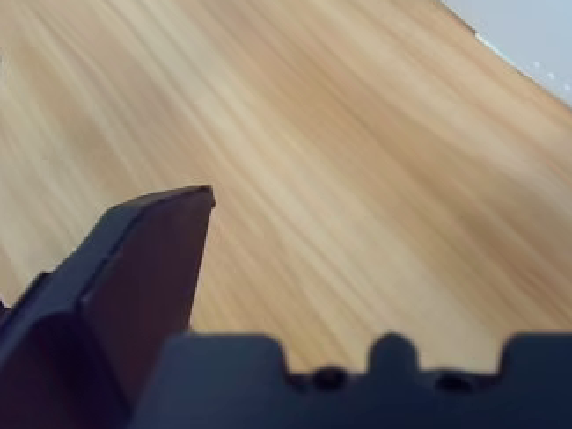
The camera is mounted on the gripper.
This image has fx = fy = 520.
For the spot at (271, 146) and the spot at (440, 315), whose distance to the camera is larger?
the spot at (271, 146)
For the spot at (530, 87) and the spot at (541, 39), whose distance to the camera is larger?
the spot at (530, 87)
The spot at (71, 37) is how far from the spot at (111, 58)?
around 5.7 cm
